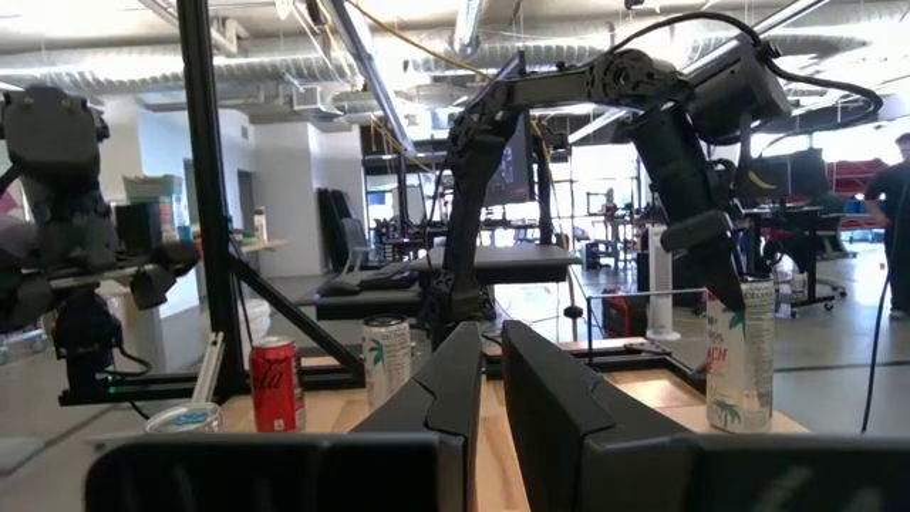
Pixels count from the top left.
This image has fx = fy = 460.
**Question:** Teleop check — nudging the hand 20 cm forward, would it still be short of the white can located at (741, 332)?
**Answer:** Yes.

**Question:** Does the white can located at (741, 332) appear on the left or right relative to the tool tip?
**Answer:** The answer is right.

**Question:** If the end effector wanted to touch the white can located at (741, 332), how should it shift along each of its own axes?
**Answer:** The gripper should go 26.7 cm right, 16.4 cm down and 29.0 cm forward.

